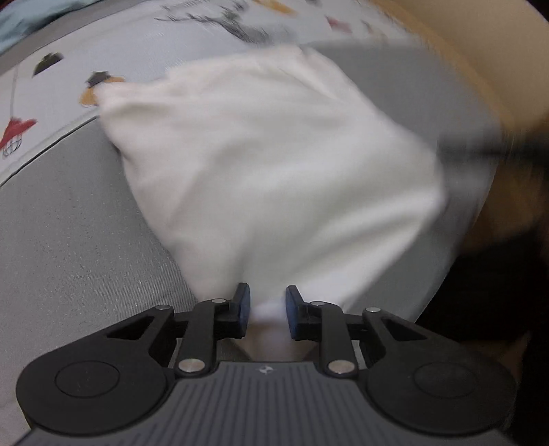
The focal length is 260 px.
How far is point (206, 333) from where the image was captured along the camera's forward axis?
0.075 meters

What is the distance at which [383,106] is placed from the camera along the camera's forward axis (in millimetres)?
274

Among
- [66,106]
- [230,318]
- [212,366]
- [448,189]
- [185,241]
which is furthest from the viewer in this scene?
[448,189]

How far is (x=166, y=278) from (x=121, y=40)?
1.073 feet

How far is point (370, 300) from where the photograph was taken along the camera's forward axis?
16.3 cm

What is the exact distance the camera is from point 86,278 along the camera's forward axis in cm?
13.3

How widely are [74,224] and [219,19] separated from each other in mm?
351

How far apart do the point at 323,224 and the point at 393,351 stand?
0.357 ft

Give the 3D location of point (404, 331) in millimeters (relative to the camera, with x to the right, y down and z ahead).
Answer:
(49, 37, 78)

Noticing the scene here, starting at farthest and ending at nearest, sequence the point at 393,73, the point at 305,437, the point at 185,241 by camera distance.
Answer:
the point at 393,73 > the point at 185,241 > the point at 305,437

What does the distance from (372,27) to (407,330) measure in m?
0.650

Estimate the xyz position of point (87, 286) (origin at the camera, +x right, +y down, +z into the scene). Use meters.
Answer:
(-0.118, 0.037, 0.132)

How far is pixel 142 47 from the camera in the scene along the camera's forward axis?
22.8cm

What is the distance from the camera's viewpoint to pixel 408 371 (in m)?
0.053

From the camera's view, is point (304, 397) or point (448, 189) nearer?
point (304, 397)

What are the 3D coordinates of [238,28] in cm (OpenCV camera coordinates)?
(-4.4, -28.9, 28.0)

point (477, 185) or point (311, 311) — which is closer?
point (311, 311)

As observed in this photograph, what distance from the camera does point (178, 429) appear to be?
3.8 centimetres

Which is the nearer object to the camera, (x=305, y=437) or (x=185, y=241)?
(x=305, y=437)

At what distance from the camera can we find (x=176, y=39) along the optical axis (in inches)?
9.60

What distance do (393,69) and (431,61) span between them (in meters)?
0.278

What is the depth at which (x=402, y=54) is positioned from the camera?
39.6 cm

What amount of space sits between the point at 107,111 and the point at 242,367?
0.634ft
